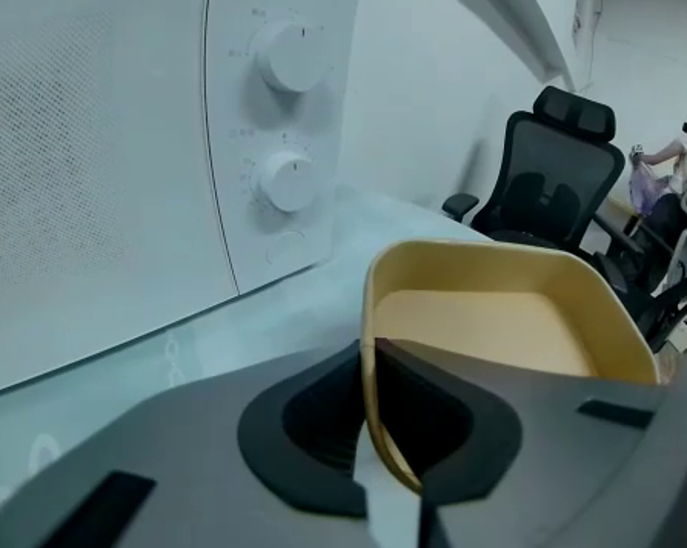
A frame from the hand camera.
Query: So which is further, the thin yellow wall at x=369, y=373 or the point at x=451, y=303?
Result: the point at x=451, y=303
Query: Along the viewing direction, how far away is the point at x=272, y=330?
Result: 19.4 centimeters
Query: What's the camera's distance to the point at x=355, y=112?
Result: 50.2 centimeters
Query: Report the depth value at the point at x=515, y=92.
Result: 81.5 centimeters
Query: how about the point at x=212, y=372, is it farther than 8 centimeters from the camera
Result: yes
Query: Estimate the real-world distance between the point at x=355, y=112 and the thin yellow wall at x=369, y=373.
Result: 60.7 centimeters
